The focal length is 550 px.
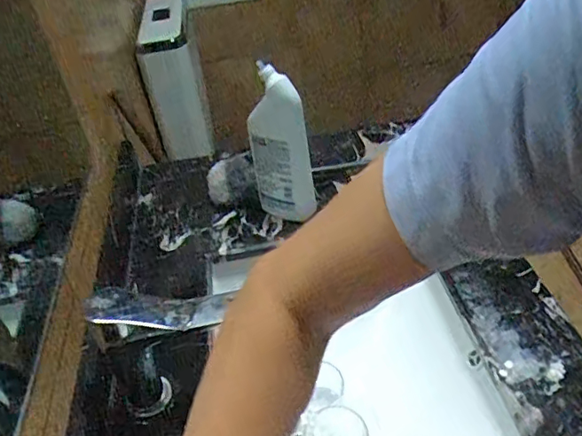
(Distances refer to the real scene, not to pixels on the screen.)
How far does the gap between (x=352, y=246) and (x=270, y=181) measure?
1.422 feet

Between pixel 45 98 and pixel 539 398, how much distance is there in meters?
0.637

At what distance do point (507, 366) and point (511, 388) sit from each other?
2.5 centimetres

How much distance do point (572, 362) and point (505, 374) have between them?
7.1cm

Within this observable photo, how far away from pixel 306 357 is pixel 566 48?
22.8cm

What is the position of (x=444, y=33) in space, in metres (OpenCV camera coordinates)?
(0.265, -0.318, 0.946)

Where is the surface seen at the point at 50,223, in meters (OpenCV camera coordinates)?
(-0.359, 0.009, 0.819)

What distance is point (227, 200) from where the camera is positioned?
809mm

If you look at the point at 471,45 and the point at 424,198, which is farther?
the point at 471,45

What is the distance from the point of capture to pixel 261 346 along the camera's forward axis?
34.7 cm

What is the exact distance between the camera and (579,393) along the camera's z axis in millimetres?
545

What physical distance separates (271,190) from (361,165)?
186 millimetres

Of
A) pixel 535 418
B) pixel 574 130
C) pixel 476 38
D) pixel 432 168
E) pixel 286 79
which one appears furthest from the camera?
pixel 476 38

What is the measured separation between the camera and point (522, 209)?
10.35 inches

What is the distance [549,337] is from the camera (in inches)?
23.67

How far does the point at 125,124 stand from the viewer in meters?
0.872

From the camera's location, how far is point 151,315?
0.480m

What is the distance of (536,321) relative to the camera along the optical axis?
61.9 cm

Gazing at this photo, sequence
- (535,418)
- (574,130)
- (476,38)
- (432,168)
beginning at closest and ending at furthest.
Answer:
(574,130) < (432,168) < (535,418) < (476,38)

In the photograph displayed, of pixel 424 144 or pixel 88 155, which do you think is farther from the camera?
pixel 88 155

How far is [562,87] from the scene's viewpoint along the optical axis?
227 mm

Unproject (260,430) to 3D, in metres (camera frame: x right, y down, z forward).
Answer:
(-0.019, 0.132, 0.342)

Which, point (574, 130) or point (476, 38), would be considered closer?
point (574, 130)
